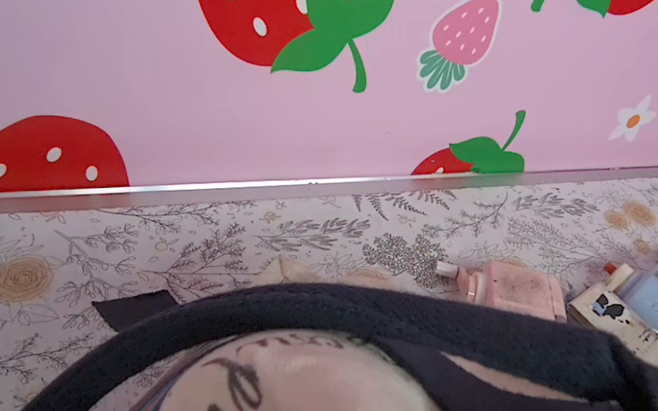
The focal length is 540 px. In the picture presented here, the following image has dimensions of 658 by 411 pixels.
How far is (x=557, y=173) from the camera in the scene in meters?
0.597

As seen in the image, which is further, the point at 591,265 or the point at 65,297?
the point at 591,265

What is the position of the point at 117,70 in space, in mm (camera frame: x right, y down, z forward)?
(-156, -95, 428)

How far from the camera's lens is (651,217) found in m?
0.564

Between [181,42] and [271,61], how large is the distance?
0.228 feet

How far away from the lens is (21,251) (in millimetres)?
432

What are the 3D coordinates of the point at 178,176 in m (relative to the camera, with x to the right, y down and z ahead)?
(-0.130, -0.024, 0.501)

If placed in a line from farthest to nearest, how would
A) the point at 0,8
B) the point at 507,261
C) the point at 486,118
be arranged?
the point at 486,118
the point at 507,261
the point at 0,8

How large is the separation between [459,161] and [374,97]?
0.138 m

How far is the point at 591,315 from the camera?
1.342ft

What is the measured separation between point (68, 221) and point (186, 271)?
0.342 feet

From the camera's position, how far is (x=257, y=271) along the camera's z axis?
44.6cm

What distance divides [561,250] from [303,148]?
26.9 centimetres

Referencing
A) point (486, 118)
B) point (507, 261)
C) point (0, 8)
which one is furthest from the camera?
point (486, 118)

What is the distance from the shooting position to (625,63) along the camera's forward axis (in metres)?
0.537

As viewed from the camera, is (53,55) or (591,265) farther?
(591,265)

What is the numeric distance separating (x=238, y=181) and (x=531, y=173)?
32.3cm

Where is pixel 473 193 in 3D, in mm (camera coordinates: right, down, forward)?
(154, -10, 548)

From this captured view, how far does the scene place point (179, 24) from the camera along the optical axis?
415mm

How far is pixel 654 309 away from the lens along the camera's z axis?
39.9 centimetres

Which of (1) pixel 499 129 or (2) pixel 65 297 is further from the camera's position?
(1) pixel 499 129

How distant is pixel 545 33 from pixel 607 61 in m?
0.093

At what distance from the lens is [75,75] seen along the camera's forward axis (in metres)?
0.425
